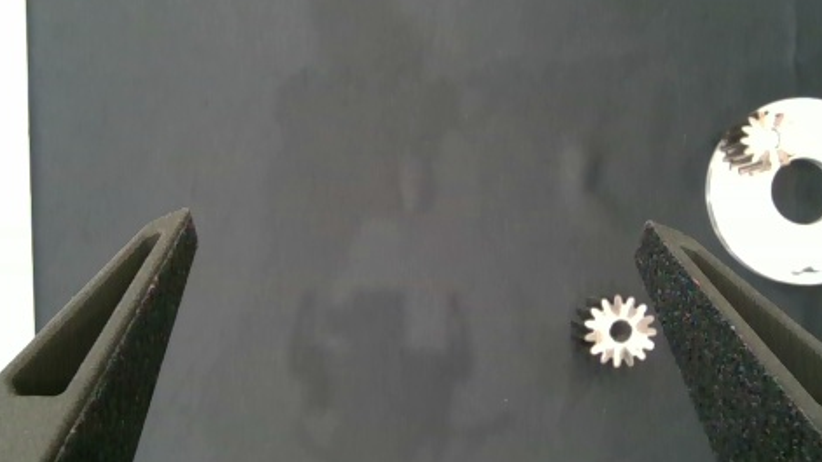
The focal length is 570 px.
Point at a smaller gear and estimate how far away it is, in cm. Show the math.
Pixel: (616, 325)
Edges: (612, 301), (622, 364)
Apparent span = √((622 - 612)² + (364 - 301)²) = 64 px
True span ≈ 4.7 cm
Distance from the camera = focal length × true span / apparent span = 570 × 4.7 / 64 = 41.9 cm
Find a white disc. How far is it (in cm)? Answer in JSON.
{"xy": [798, 253], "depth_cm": 42.2}
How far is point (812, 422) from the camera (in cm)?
7.3
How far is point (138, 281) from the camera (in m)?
0.099
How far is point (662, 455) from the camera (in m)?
0.424
